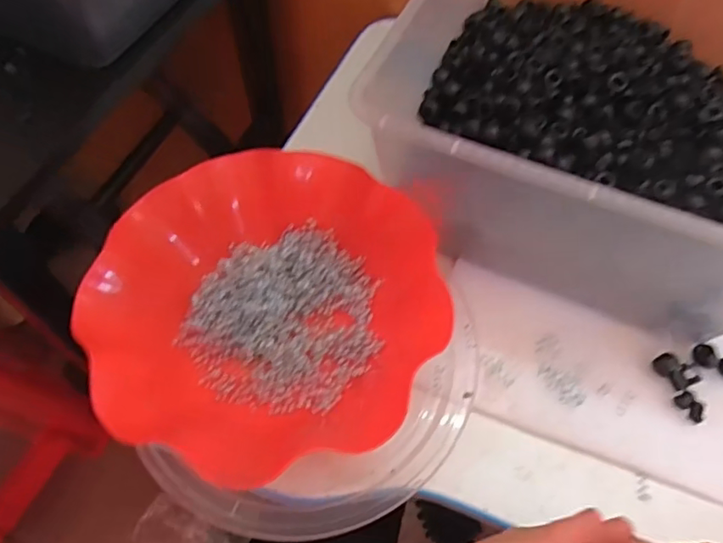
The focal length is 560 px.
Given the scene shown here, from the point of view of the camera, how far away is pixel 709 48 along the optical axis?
48.4 centimetres

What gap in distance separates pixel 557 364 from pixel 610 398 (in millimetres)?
39

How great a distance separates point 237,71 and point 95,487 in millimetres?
778

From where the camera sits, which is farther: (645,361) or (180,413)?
(645,361)

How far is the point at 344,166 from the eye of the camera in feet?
1.307

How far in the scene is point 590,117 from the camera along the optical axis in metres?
0.424

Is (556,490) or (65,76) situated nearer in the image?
(556,490)

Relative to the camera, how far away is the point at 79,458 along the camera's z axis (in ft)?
3.157

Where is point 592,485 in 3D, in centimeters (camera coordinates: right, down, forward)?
(14.9, 13.8, 36.1)

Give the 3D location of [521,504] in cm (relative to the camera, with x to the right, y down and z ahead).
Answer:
(10.3, 15.0, 36.1)

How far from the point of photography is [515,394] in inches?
15.12

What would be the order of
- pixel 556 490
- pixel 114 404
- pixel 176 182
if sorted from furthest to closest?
pixel 176 182, pixel 556 490, pixel 114 404

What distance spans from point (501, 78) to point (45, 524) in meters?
0.968

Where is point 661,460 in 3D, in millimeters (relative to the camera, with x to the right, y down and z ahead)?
(194, 122, 362)

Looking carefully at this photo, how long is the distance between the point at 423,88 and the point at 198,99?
25.9cm

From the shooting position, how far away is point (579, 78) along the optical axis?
0.430 m

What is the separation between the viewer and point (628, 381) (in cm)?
38.3

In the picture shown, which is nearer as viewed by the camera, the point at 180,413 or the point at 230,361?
the point at 180,413

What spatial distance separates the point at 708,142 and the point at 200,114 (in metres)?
0.471

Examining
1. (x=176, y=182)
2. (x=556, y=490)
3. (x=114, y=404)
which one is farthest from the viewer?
(x=176, y=182)

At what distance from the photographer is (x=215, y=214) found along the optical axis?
416 mm

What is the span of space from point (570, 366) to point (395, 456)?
13.6 centimetres

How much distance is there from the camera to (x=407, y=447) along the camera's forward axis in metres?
0.365
